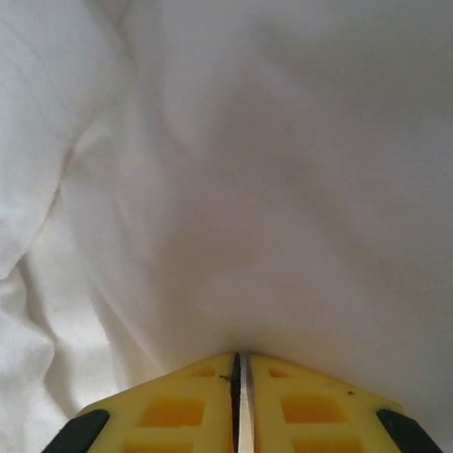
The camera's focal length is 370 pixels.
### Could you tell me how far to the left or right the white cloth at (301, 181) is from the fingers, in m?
Something like 0.011 metres right.

